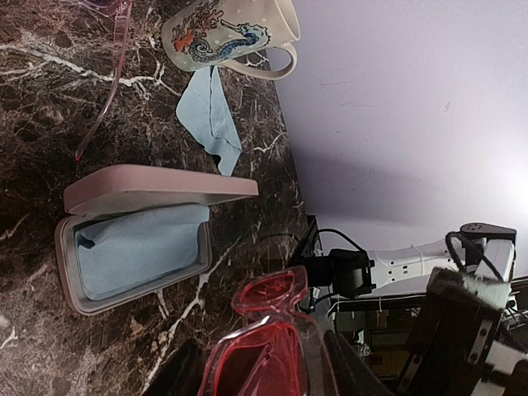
After going 86mm forward, am I still short of the pink case located at column 118, row 190? nope
Where does the pink case located at column 118, row 190 sit, left or right, with respect to the gripper? Tell me briefly. Hmm, left.
Would you say the patterned mug is less than 160mm from the gripper's fingertips? nope
Gripper vs the pink case located at column 118, row 190 in the camera picture: move up or move down to point straight at it? Answer in a sentence. Go up to aim at the pink case located at column 118, row 190.
